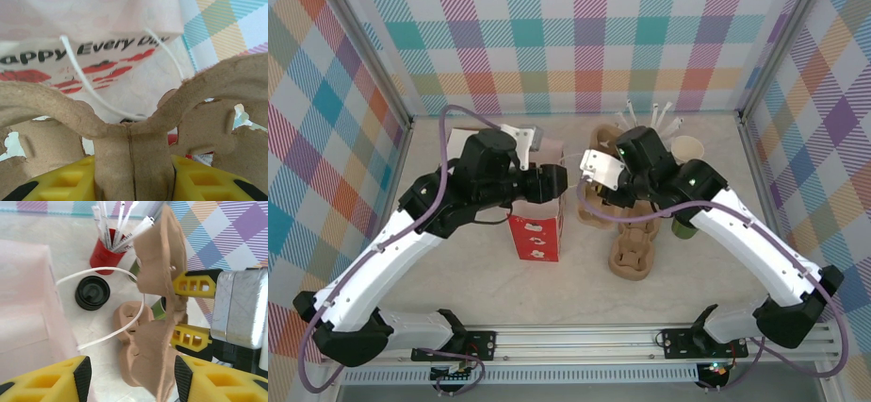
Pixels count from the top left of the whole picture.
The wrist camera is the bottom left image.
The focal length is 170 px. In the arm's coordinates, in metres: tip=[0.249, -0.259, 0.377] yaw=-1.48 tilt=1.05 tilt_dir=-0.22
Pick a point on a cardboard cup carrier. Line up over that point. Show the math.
Cardboard cup carrier: at (159, 256)
Spot straight below the gripper: (58, 387)
Gap right in the picture ≈ 0.028 m
Gap up in the picture ≈ 0.096 m
Picture right, in the arm's axes = (cos(yaw), sin(yaw)) = (cos(-1.48), sin(-1.48)) = (0.091, -0.996)
Picture up, in the arm's axes = (-sin(yaw), cos(yaw)) = (0.996, 0.091)
Move = gap right × picture right + gap up × picture up = 0.028 × (0.091, -0.996) + 0.096 × (0.996, 0.091) = (0.098, -0.019) m
Goal = tip + move = (0.249, -0.259) + (0.098, -0.019) = (0.347, -0.278) m
Distance to move = √(0.098² + (-0.019)²) = 0.100 m
Lined up to begin with (within 0.02 m)? 0.100 ≥ 0.02, so no
